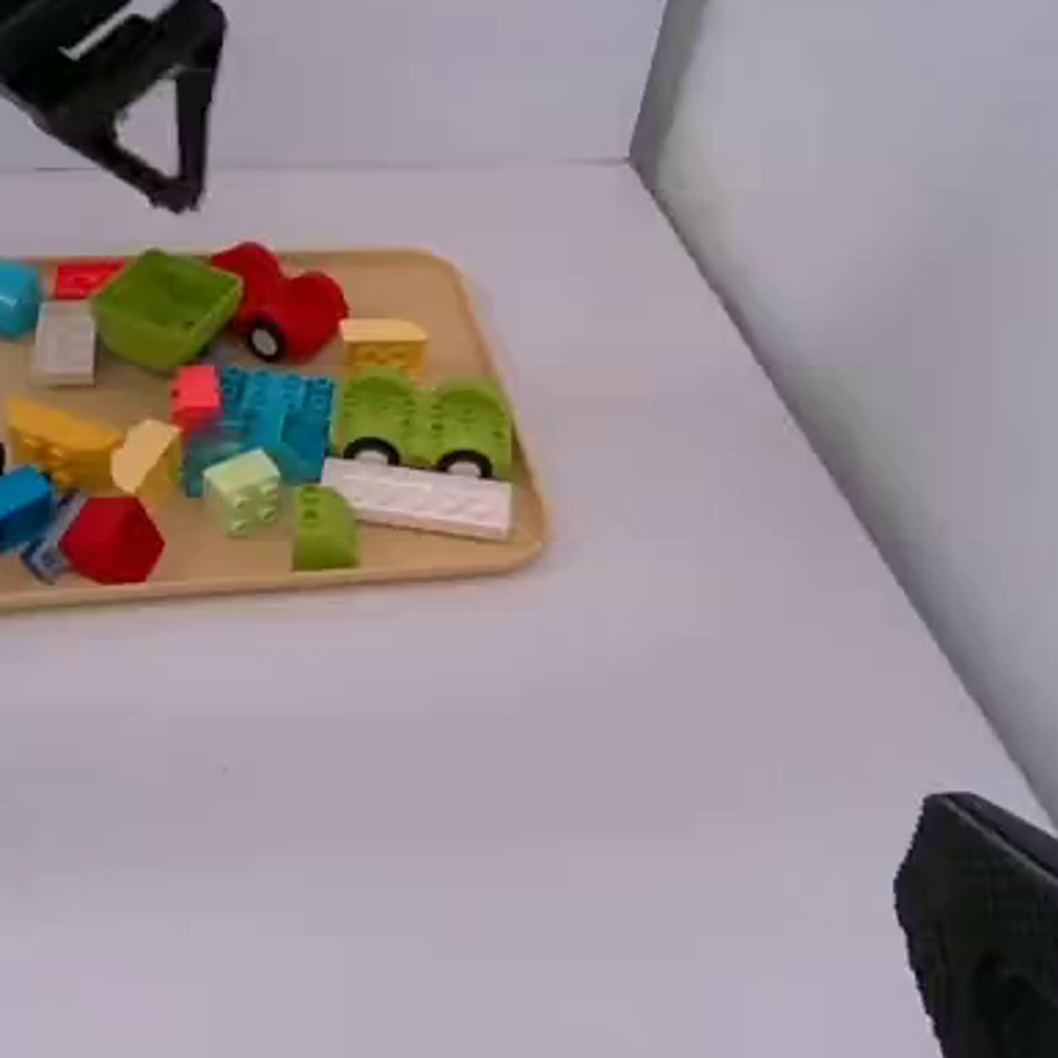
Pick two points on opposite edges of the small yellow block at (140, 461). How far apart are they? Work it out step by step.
Real span ≈ 3.3 cm
Edges: (111, 461), (179, 461)
Span in the image = 179 - 111 = 68 px
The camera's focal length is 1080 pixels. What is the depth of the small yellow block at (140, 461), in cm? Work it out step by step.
Distance = focal length * real span / span in the image = 1080 * 3.3 / 68 = 52.4 cm
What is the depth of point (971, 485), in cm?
53.4
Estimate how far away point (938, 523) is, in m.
0.559
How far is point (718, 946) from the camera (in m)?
0.409
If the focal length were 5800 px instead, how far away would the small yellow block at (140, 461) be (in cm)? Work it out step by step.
Distance = focal length * real span / span in the image = 5800 * 3.3 / 68 = 281.5 cm
